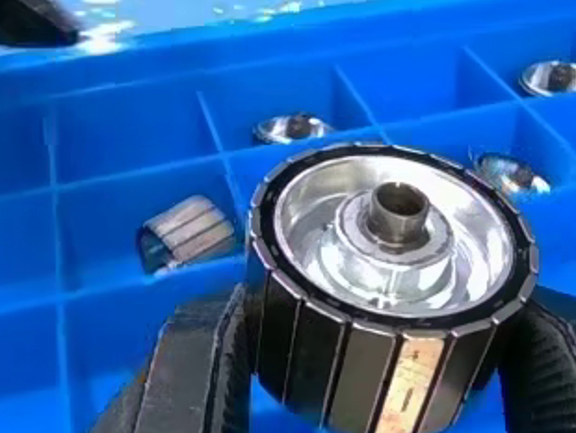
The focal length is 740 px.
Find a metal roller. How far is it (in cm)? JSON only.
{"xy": [391, 262], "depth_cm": 8.7}
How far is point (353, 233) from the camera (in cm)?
9.0
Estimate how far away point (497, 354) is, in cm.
8.8
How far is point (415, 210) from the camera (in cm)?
9.3
